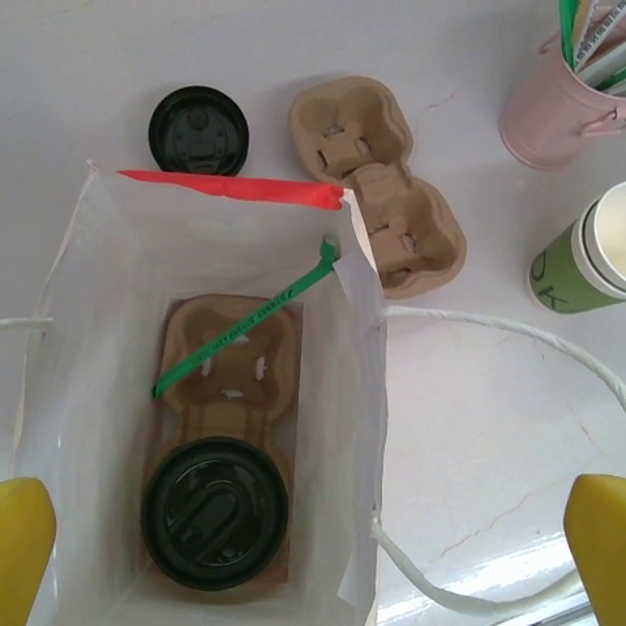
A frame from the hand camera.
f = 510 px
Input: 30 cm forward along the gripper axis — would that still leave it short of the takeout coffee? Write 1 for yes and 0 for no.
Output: 0
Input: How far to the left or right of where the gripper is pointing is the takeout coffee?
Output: Left: 5.2 cm
